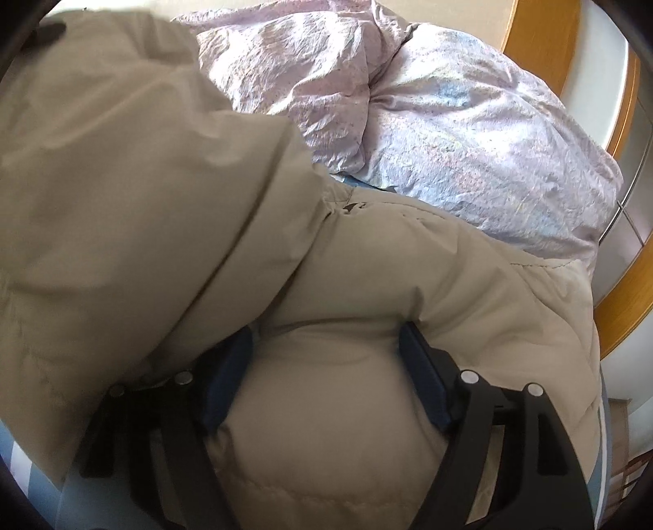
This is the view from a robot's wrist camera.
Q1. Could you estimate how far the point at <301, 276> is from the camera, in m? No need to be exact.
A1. 0.10 m

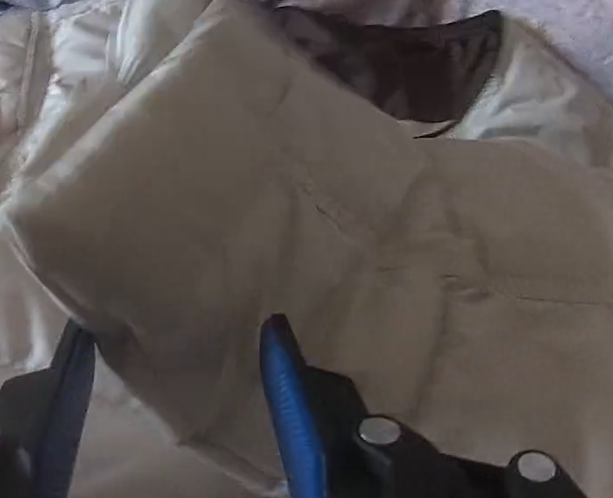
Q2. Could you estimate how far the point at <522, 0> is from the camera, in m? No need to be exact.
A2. 0.28 m

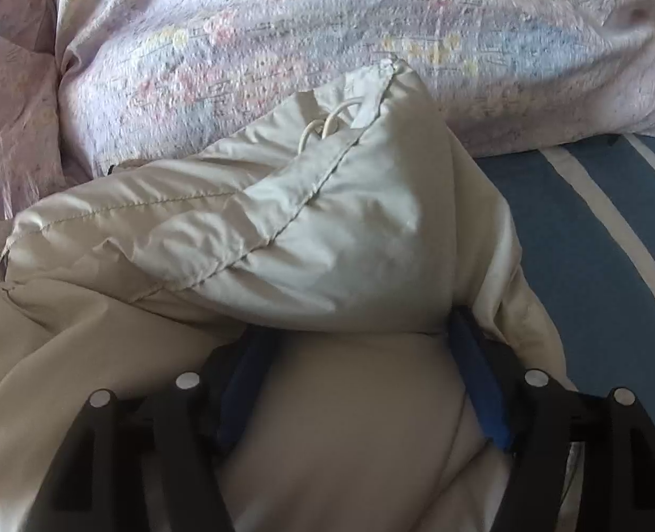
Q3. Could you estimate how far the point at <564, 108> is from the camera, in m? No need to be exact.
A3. 0.16 m

